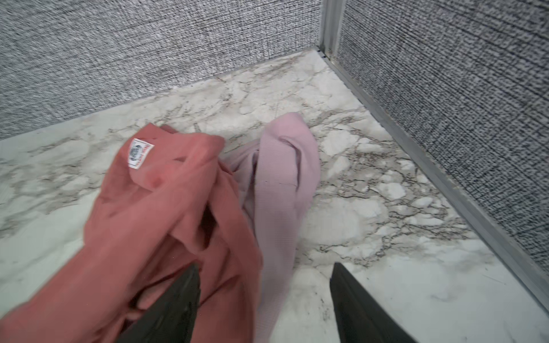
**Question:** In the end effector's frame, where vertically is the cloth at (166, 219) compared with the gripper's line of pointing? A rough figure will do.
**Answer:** up 10 mm

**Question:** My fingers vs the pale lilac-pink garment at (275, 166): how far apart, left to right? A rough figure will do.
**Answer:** right 13 mm

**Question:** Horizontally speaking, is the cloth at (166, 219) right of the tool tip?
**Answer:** no

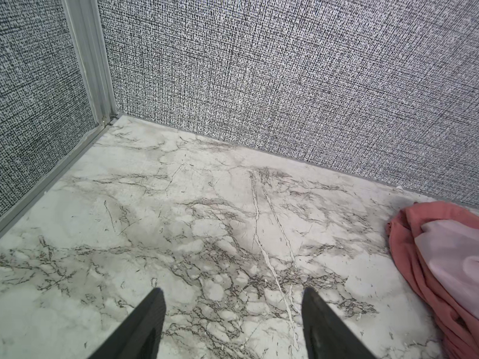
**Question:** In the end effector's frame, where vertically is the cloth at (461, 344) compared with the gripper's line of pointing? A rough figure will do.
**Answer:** down 224 mm

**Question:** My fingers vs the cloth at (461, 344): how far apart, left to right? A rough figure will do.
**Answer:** right 323 mm

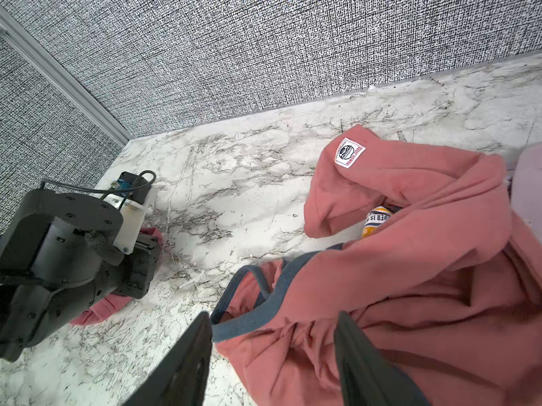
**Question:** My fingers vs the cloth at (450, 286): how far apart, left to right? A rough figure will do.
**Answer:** right 135 mm

